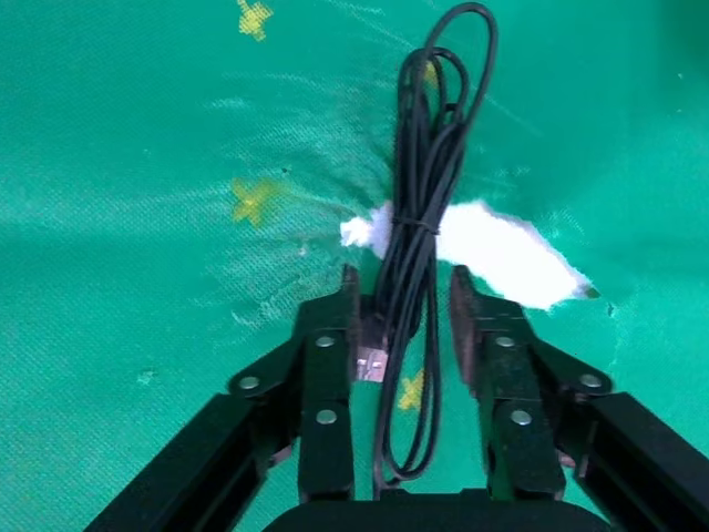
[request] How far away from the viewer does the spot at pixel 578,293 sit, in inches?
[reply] ~8.0 in.
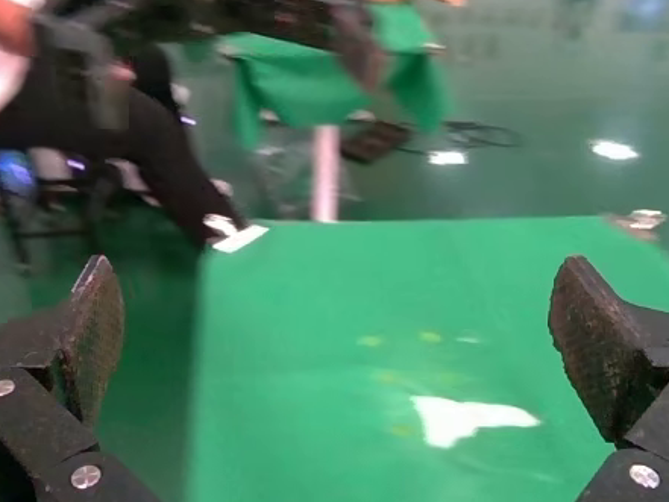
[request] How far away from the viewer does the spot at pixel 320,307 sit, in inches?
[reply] ~29.1 in.
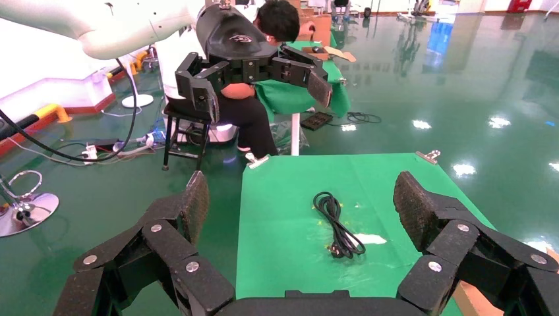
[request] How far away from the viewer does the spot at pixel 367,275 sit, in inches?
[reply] ~21.4 in.
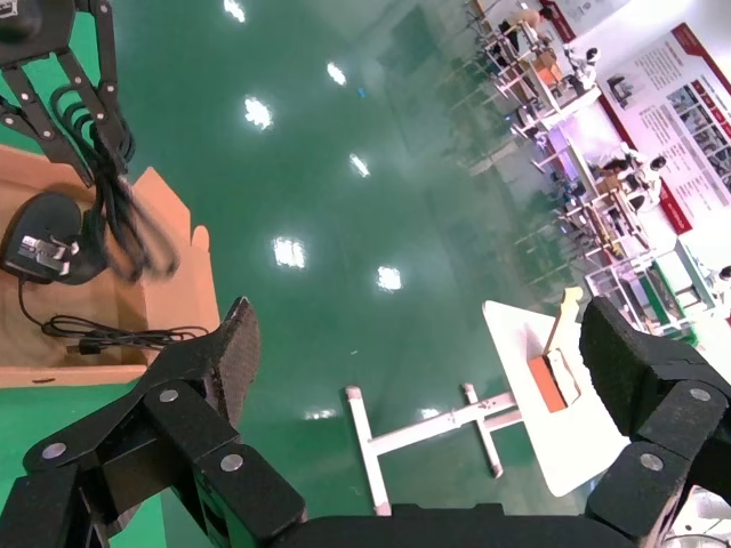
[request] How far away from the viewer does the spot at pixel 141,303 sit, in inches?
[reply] ~23.1 in.
